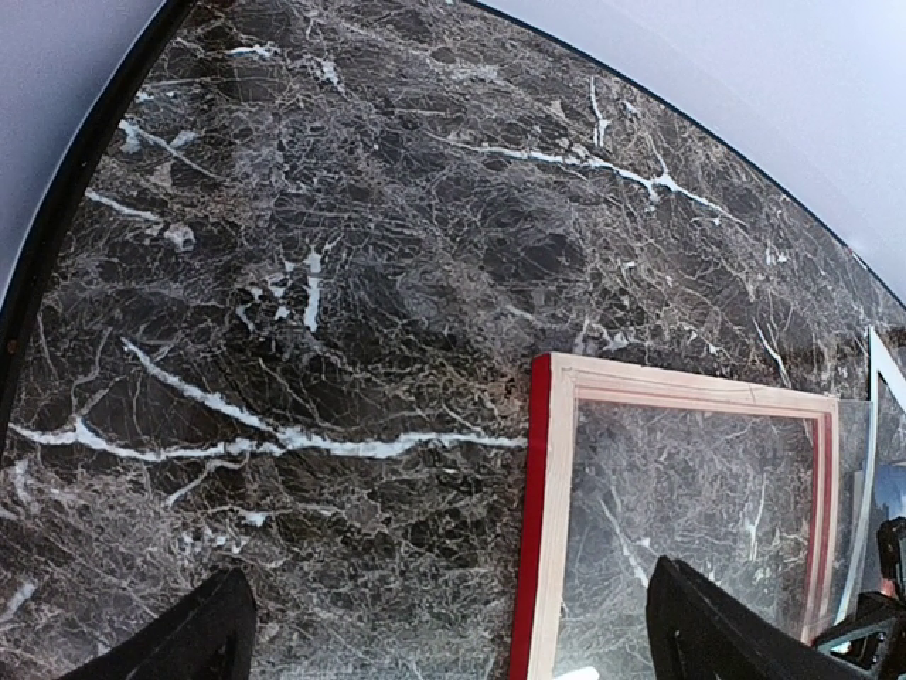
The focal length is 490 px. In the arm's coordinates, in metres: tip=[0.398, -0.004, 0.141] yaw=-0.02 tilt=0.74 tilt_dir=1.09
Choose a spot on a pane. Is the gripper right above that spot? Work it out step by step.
Pane: pixel (709, 489)
Where the gripper would land: (345, 522)
Offset right in the picture ≈ 0.242 m
Offset up in the picture ≈ -0.003 m
Picture right, in the arm's axes = (cos(yaw), sin(yaw)) = (cos(-0.02), sin(-0.02)) = (1.000, -0.020)
Picture up, in the arm's axes = (-sin(yaw), cos(yaw)) = (0.020, 1.000)
Move = offset right × picture right + offset up × picture up = 0.242 × (1.000, -0.020) + (-0.003) × (0.020, 1.000) = (0.242, -0.008) m
New position = tip + move = (0.398, -0.004) + (0.242, -0.008) = (0.640, -0.012) m
Length of the move = √(0.242² + (-0.008)²) = 0.242 m
Lined up (within 0.02 m)? 0.242 ≥ 0.02, so no
